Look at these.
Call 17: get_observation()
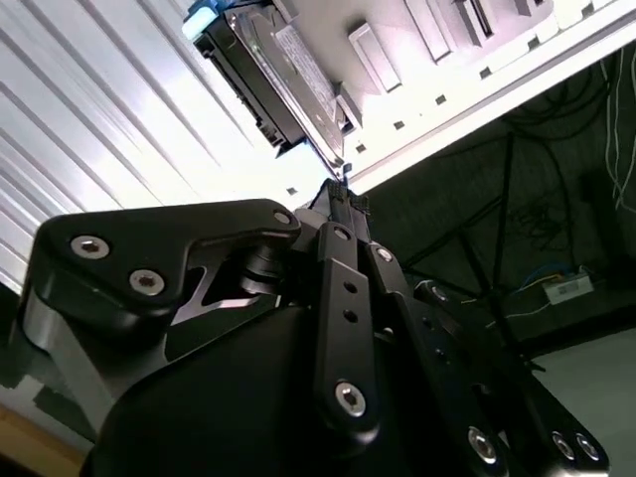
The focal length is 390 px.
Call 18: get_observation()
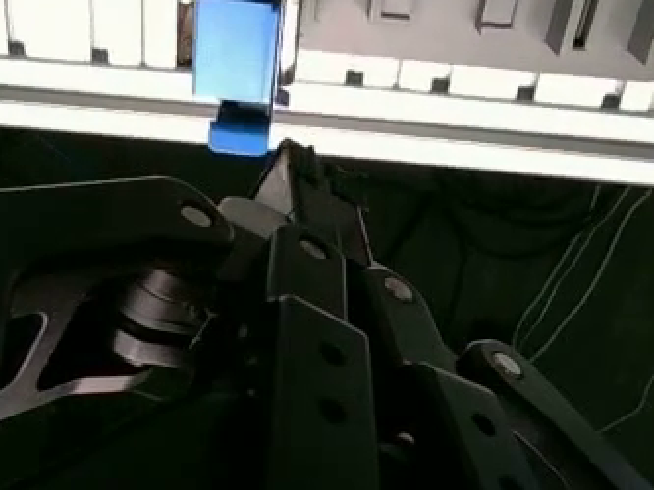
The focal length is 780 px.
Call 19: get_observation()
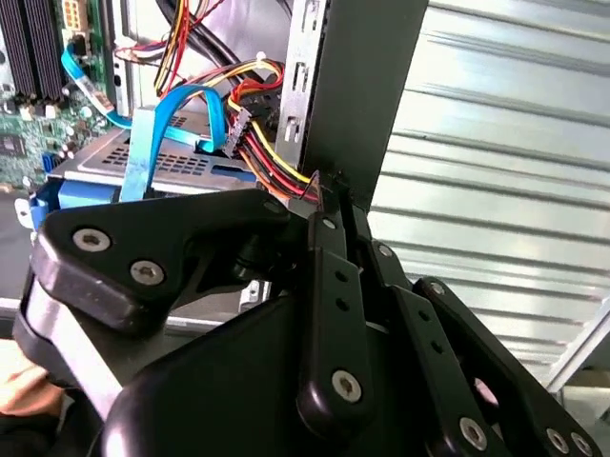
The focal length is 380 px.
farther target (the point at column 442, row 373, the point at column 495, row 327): The point at column 495, row 327.
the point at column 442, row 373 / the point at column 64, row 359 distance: 7.8 cm.
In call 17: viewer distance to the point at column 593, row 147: 118.4 cm.
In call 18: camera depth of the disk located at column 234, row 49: 19.6 cm.
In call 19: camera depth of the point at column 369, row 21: 14.1 cm.
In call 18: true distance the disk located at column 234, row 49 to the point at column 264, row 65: 0.8 cm.
